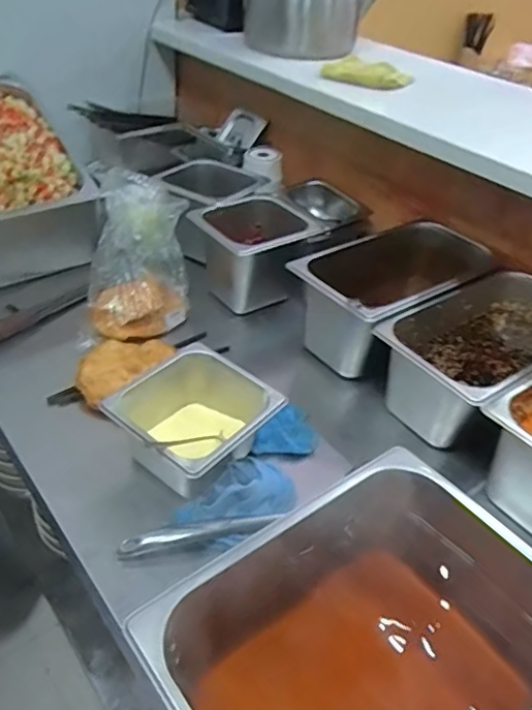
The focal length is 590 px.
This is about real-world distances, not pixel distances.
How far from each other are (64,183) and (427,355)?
68.9 cm

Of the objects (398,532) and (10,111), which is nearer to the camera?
(398,532)

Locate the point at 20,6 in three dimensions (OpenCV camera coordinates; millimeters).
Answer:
(-430, -608, 1014)

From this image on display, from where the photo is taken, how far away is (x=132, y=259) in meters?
0.976

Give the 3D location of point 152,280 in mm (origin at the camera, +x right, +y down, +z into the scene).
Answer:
(-190, -124, 972)

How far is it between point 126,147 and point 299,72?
0.439 meters

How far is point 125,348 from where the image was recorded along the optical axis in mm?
908

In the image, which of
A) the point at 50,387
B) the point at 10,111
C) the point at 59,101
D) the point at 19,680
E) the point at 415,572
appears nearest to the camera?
the point at 415,572

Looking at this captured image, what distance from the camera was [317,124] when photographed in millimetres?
1219

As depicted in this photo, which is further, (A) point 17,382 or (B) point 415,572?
(A) point 17,382

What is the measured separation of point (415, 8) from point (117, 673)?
2.124m

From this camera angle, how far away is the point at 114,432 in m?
0.810

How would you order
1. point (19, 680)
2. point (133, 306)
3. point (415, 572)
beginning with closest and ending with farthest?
point (415, 572) → point (133, 306) → point (19, 680)

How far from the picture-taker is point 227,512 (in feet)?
2.219

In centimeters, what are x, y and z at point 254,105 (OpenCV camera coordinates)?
(-2.7, -54.6, 130.3)

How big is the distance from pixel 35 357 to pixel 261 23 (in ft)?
2.761

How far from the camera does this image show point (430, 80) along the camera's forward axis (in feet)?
3.721

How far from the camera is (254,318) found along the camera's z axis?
1046 millimetres

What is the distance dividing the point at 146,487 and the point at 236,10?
3.905 ft

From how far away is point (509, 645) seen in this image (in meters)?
0.495

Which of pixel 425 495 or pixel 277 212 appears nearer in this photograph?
pixel 425 495

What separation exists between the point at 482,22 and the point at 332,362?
6.049 feet

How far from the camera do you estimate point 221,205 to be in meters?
1.026
